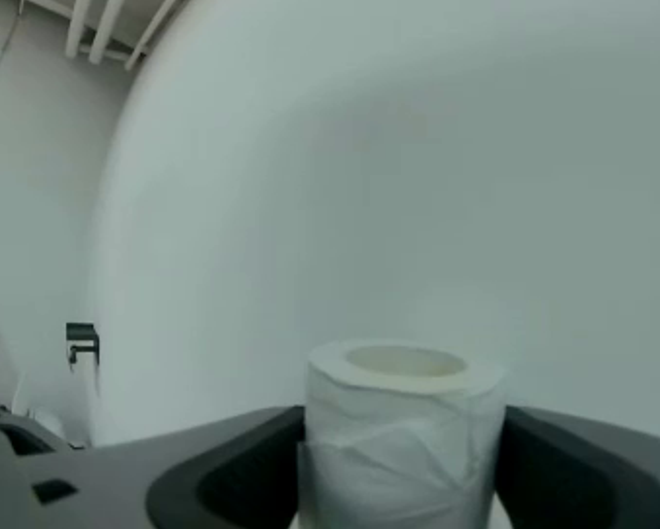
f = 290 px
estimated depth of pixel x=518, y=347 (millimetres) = 104
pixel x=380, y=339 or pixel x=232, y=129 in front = pixel x=380, y=339
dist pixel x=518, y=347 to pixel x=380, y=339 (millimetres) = 71
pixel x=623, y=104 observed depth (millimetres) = 80
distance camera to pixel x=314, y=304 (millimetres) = 190
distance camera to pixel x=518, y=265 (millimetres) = 109
